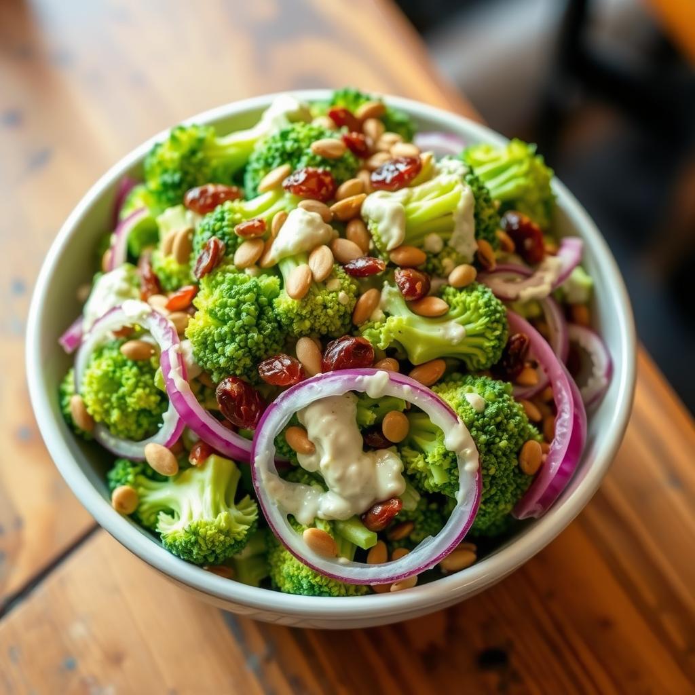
**Question:** Checking: how far is the broccoli floret @ 492,444 from the broccoli salad @ 334,347?
**Answer:** About 5.6 centimetres.

**Question:** Could you estimate how far the broccoli salad is from the camera?
**Answer:** About 36.7 centimetres.

**Question:** Camera distance of the sliced red onion @ 372,387?
**Answer:** About 35.6 centimetres.

**Question:** The dried cranberry @ 209,197: more than 80 centimetres from the lens or not? Reply YES or NO.
**Answer:** NO.

**Question:** Looking at this photo, what's the depth of the broccoli floret @ 492,444?
**Answer:** About 36.6 centimetres.

